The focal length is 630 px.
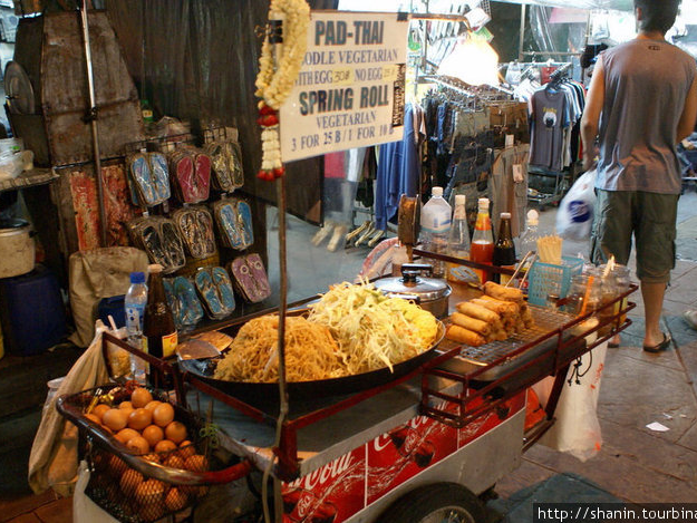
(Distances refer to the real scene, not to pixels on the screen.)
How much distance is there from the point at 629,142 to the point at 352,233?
375 cm

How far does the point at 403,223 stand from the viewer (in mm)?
2916

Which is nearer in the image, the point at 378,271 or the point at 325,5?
the point at 378,271

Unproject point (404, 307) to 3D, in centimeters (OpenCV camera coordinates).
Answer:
(19, 15, 212)

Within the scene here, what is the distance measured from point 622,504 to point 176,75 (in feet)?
14.7

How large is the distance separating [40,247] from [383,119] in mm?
3715

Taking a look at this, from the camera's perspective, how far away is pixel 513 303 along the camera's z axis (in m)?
2.28

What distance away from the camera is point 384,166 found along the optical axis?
6603 mm

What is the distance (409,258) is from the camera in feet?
9.68

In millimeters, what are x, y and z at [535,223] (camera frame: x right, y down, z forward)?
(890, -180, 2987)

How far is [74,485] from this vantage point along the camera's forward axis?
2.10 metres

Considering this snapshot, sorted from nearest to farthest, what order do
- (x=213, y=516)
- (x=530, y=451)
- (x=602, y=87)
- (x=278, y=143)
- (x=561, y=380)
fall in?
(x=278, y=143) < (x=213, y=516) < (x=561, y=380) < (x=530, y=451) < (x=602, y=87)

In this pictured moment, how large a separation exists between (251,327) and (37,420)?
2930mm

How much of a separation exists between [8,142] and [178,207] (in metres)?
1.33

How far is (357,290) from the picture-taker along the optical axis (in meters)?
2.12

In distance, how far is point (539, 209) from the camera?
9.84 m

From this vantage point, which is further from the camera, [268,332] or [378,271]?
[378,271]

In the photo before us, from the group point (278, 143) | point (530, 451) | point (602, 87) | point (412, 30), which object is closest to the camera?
point (278, 143)

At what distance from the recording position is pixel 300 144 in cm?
157

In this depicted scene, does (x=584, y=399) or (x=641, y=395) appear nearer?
(x=584, y=399)

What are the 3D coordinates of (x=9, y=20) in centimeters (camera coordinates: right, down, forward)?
(-391, -278, 716)

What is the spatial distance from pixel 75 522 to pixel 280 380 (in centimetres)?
96

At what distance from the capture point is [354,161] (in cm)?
618
